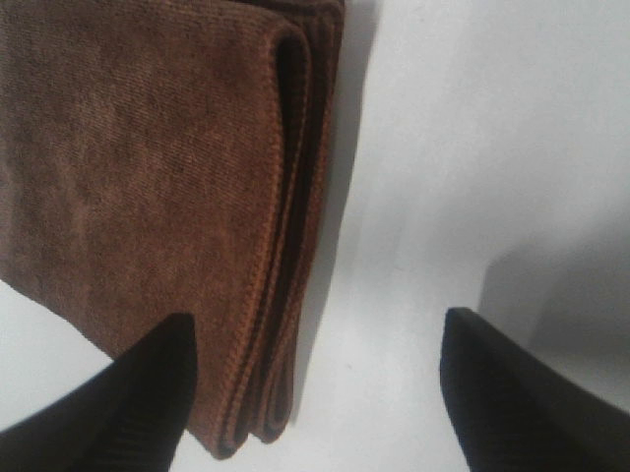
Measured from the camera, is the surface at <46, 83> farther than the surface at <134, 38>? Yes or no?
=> yes
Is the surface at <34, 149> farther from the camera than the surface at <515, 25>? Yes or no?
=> yes
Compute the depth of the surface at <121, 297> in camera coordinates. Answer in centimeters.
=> I'd estimate 17.7 cm.
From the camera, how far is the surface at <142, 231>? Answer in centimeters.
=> It's about 16.3 cm away.
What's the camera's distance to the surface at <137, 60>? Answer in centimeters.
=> Roughly 14.8 cm from the viewpoint.
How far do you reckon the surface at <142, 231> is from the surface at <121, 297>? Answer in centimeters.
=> The distance is about 3.0 cm.
